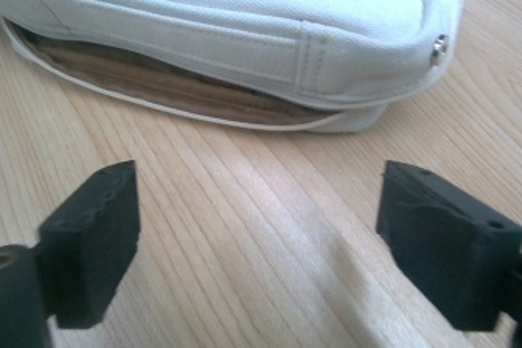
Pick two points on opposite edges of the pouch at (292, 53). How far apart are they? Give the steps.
Physical size ≈ 19.5 cm
Edge pixels: (20, 53), (451, 53)
Apparent size = 451 − 20 = 431 px
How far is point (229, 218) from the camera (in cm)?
13.6
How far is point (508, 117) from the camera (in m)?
0.15
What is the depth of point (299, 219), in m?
0.13
